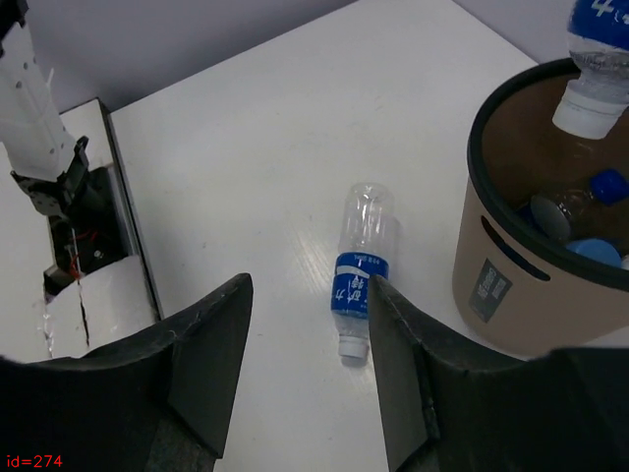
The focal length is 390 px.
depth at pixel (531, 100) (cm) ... 31
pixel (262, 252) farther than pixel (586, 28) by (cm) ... 31
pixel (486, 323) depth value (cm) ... 39
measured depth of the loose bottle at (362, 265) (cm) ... 44
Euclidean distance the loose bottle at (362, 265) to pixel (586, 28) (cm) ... 29
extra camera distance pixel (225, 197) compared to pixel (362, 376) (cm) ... 16
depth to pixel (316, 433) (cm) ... 42
